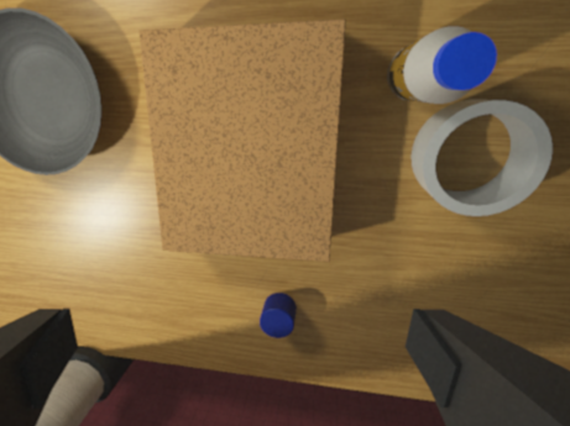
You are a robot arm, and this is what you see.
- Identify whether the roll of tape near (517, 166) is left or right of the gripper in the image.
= right
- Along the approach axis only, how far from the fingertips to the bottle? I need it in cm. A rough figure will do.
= 15
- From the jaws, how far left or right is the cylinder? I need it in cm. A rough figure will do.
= right: 4
